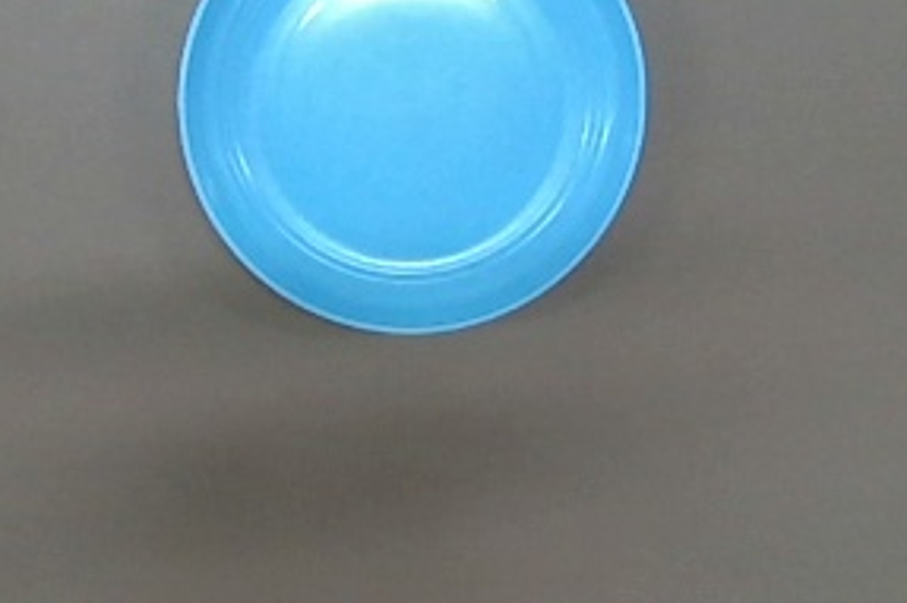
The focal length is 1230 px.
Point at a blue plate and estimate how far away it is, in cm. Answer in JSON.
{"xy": [415, 55], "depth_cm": 52.9}
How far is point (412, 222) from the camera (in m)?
0.54
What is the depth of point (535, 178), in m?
0.54
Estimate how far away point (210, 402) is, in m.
0.56
